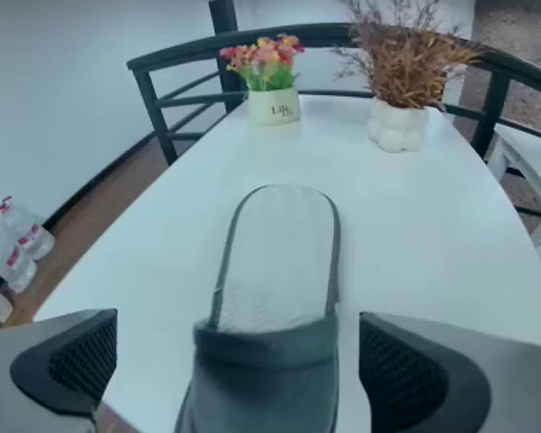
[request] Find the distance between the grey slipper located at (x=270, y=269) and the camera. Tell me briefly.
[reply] It's 220 mm away.
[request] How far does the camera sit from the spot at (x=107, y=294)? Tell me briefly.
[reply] Close to 201 mm.
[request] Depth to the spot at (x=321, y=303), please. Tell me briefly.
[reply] I'd estimate 191 mm.
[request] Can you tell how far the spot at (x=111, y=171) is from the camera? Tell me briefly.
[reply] 2117 mm from the camera.
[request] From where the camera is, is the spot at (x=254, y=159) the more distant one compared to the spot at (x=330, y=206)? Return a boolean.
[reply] true
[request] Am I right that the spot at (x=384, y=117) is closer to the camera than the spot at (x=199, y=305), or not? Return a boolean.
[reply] false
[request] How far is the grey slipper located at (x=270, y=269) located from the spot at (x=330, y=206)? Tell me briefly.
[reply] Straight line: 117 mm.
